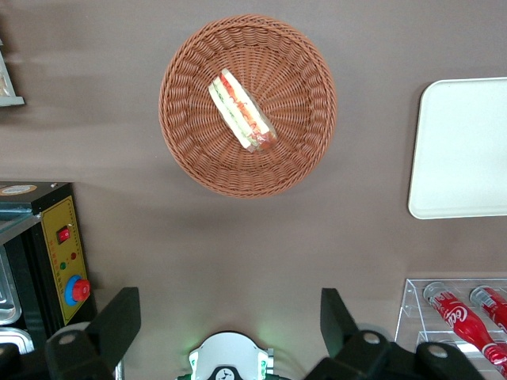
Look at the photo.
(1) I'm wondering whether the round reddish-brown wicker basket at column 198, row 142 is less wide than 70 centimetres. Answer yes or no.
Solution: yes
